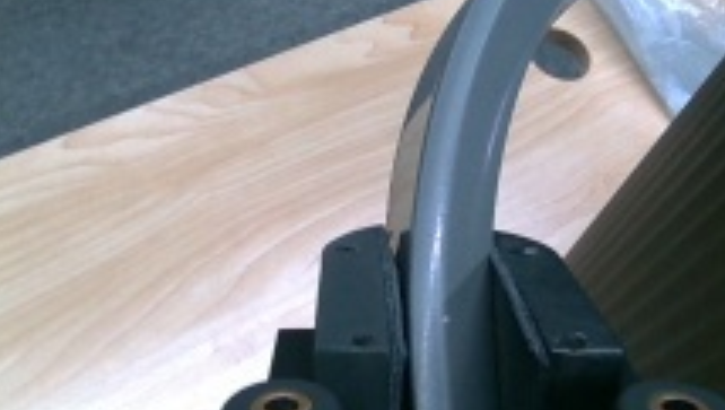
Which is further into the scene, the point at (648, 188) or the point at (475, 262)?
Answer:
The point at (648, 188) is further.
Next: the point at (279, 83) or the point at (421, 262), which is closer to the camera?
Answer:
That's the point at (421, 262).
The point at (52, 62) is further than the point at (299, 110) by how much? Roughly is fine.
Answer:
Approximately 0.76 m.
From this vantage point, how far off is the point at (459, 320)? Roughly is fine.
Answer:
Roughly 0.09 m from the viewpoint.
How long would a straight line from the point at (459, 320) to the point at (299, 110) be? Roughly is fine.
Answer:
Close to 0.40 m.
